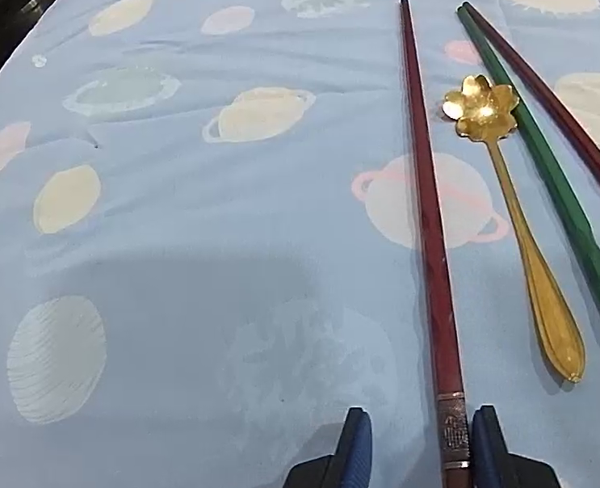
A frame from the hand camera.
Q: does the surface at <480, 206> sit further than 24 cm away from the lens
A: Nope.
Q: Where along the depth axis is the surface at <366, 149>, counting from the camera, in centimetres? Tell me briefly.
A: Along the camera's viewing axis, the surface at <366, 149> is 17.8 cm out.
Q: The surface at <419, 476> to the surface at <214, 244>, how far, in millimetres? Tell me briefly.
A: distance from the surface at <419, 476> to the surface at <214, 244> is roughly 99 mm
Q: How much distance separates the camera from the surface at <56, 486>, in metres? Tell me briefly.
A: The camera is separated from the surface at <56, 486> by 0.131 m.
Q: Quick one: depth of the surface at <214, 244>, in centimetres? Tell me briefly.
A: The distance between the lens and the surface at <214, 244> is 16.7 cm.
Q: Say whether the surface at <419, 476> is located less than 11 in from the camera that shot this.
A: Yep.
